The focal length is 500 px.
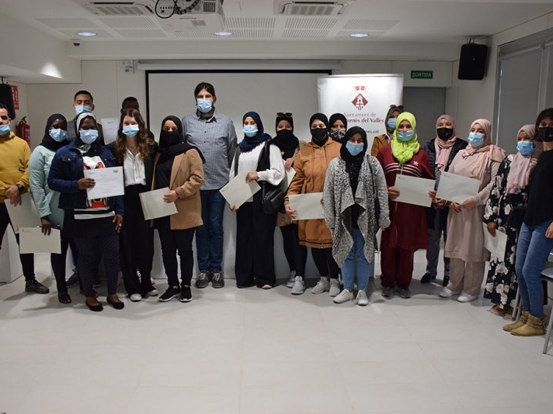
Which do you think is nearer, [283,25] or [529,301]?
[529,301]

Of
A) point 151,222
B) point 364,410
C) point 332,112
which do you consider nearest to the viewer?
point 364,410

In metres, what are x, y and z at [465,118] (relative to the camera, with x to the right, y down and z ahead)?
(2.55, -1.20, 6.72)

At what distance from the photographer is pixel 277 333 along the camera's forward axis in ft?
11.7

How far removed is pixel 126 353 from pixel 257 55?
15.0 feet

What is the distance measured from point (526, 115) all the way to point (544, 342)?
2.85 metres

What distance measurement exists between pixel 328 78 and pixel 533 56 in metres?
2.39

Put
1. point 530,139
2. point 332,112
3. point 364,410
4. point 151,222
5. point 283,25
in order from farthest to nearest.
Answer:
point 332,112, point 283,25, point 151,222, point 530,139, point 364,410

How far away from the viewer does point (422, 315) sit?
12.9ft

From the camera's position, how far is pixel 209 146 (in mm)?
4480

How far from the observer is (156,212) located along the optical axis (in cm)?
398

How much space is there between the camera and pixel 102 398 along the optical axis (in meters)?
2.71

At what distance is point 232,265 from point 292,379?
204 centimetres

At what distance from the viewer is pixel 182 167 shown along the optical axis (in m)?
4.03

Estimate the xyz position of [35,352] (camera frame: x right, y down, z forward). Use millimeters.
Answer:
(-1582, 955, 3275)

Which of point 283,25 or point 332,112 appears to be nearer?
point 283,25

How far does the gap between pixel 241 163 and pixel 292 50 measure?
2788 millimetres

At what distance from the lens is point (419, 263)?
216 inches

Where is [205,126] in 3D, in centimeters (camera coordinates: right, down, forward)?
(-64, -72, 450)

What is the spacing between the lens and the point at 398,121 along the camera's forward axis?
4.14 m

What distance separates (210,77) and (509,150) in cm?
399

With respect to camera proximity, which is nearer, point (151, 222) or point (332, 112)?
point (151, 222)

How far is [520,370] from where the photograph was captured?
303cm
